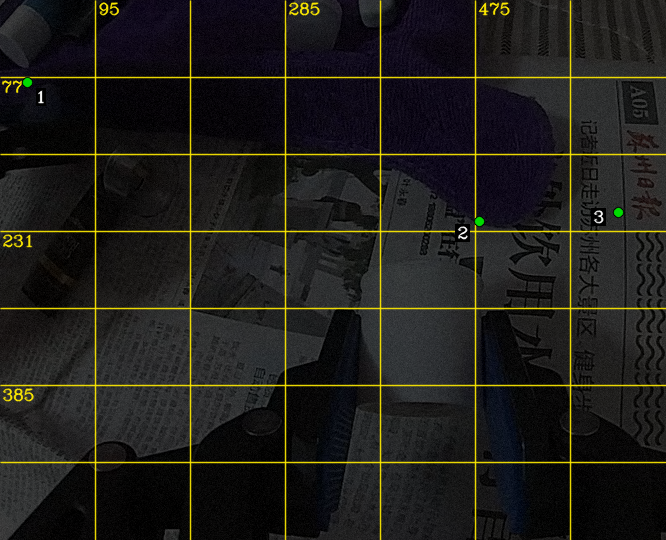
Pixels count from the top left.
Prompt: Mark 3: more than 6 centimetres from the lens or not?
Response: yes

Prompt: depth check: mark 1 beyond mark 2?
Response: yes

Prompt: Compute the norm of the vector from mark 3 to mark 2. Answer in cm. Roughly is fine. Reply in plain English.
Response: The direct distance between mark 3 and mark 2 works out to 5 centimetres.

